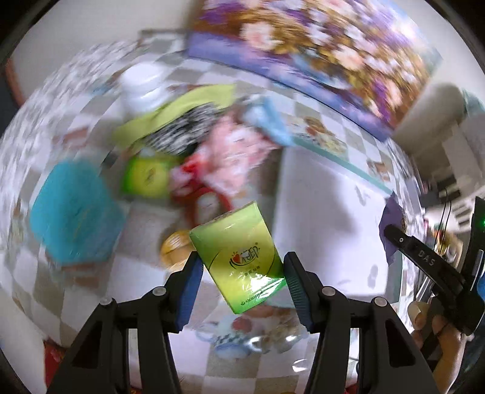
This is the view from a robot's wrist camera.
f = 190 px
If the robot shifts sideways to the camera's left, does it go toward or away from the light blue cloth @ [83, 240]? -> toward
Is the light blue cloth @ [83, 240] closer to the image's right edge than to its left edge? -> no
